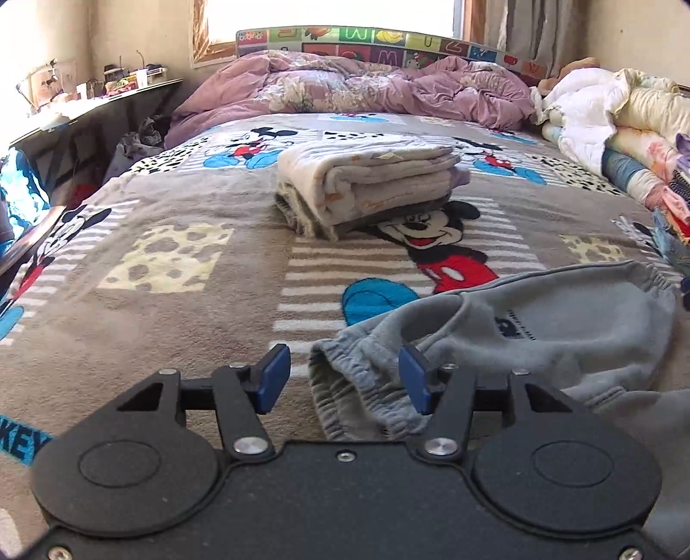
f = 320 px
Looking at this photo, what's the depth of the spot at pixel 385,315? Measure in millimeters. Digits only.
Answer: 228
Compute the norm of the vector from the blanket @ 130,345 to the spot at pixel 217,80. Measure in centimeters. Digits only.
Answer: 138.9
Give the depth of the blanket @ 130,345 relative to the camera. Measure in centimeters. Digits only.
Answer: 22.1
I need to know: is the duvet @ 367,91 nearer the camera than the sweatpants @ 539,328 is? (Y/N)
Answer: N
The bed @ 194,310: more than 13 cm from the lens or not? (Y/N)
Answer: Y
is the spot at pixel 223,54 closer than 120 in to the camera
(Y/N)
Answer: Y
